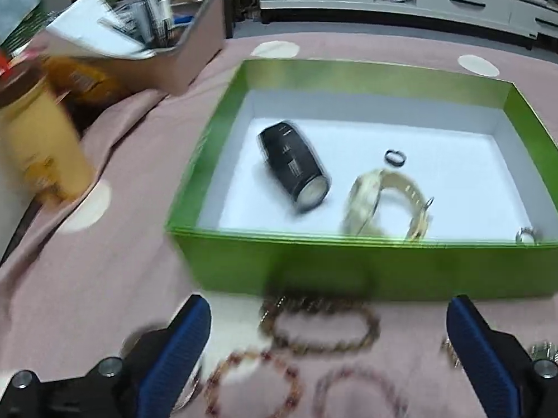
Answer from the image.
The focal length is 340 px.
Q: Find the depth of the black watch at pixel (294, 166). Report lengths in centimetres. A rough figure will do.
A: approx. 25cm
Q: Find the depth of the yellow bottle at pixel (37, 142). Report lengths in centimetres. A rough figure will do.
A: approx. 22cm
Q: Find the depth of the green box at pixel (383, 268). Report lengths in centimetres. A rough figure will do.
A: approx. 19cm
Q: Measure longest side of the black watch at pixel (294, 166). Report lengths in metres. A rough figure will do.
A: approx. 0.07m
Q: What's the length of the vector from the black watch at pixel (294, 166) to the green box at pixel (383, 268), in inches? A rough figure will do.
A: approx. 4in
